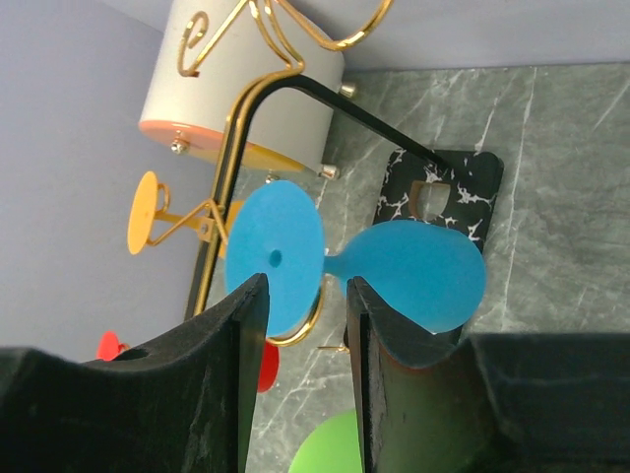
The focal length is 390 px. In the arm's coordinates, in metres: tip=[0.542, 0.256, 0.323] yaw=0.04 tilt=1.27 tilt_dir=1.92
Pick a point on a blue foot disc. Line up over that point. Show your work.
Blue foot disc: at (274, 258)
Where the gripper would land: (545, 312)
Offset right in the image ≈ -0.043 m
Offset up in the image ≈ 0.016 m
Image right, in the arm's axes = (cos(yaw), sin(yaw)) = (cos(0.04), sin(0.04)) = (0.999, 0.040)
Image up, in the arm's axes = (-sin(yaw), cos(yaw)) = (-0.040, 0.999)
Move = offset right × image right + offset up × image up = -0.043 × (0.999, 0.040) + 0.016 × (-0.040, 0.999) = (-0.044, 0.014) m
Target = tip + move = (0.542, 0.256) + (-0.044, 0.014) = (0.498, 0.270) m
Distance to move = √((-0.044)² + 0.014²) = 0.046 m
Lined up before the move (within 0.02 m)? 0.046 ≥ 0.02, so no
